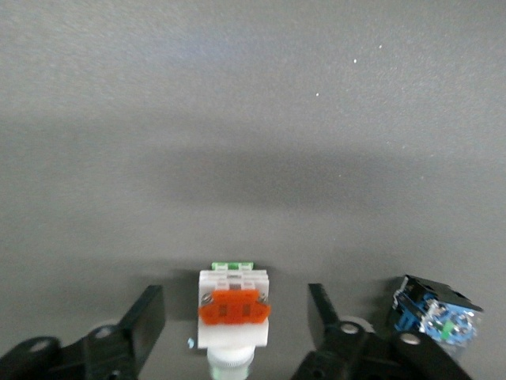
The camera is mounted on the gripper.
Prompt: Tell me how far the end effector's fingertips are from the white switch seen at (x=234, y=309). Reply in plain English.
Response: Straight-line range from the fingertips to the white switch seen at (x=234, y=309): 0.012 m.

